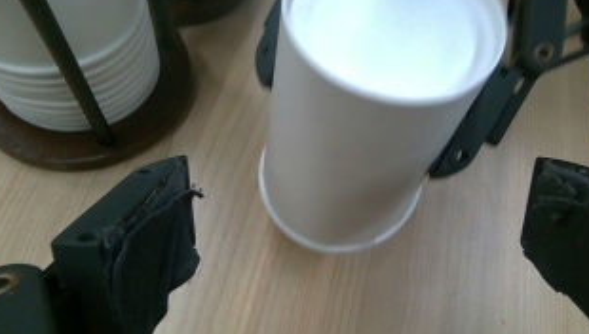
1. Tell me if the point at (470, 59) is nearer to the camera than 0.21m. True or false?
True.
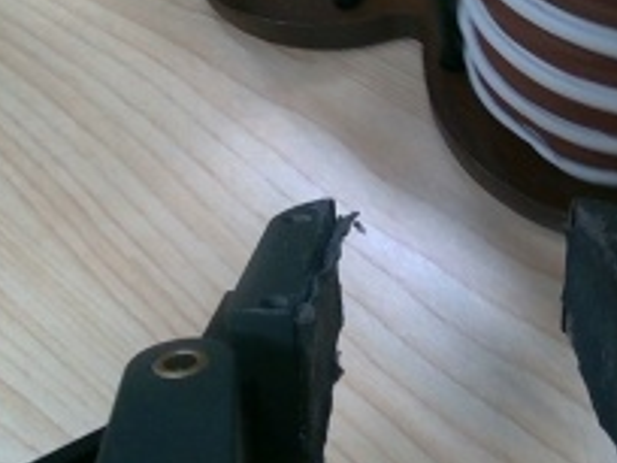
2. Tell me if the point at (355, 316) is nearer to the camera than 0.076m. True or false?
False.
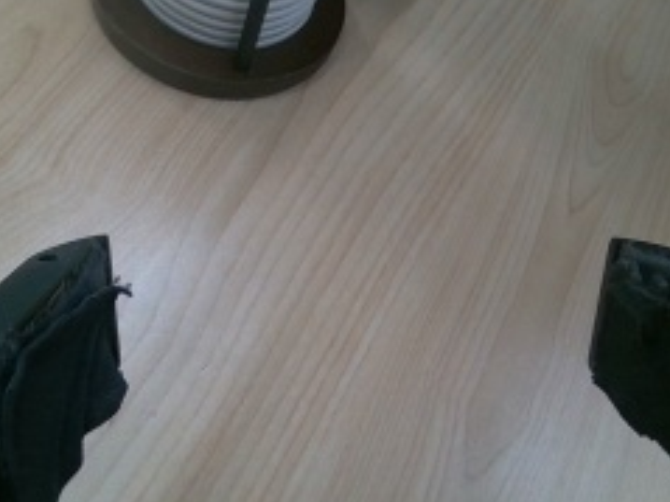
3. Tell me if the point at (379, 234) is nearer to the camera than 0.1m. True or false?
False.
